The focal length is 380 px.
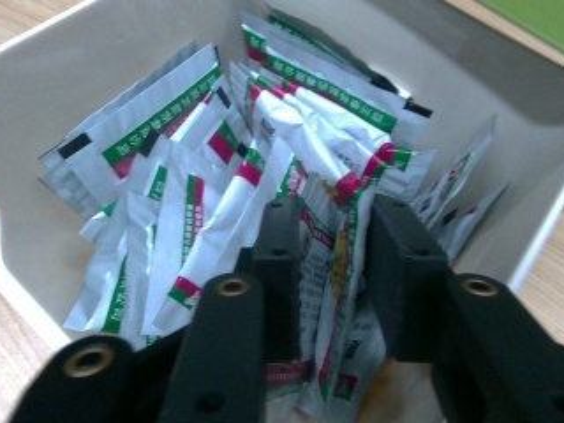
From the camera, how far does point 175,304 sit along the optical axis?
0.110 meters

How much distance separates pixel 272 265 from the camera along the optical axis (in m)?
0.076

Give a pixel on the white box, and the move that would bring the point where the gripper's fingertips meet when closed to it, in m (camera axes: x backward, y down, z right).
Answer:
(64, 62), offset (0.000, -0.049, -0.075)

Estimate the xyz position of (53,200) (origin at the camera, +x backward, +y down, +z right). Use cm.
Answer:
(-13.8, -0.4, -8.0)

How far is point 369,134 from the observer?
0.480 feet

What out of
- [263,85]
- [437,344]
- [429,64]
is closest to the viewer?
[437,344]

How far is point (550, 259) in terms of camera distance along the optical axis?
211 mm

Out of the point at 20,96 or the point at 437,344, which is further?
the point at 20,96

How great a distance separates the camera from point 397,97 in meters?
0.136

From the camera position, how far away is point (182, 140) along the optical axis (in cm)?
14.6

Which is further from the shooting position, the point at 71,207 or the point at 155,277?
the point at 71,207

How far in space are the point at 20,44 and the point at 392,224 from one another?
0.342 ft

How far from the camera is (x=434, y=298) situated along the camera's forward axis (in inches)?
2.84

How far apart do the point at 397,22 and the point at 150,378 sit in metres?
0.130

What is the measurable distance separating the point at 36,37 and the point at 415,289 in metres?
0.113

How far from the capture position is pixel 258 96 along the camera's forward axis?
0.459 ft

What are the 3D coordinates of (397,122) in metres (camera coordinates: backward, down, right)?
(-0.141, -0.033, 0.043)

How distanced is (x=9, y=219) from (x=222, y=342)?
0.365 ft
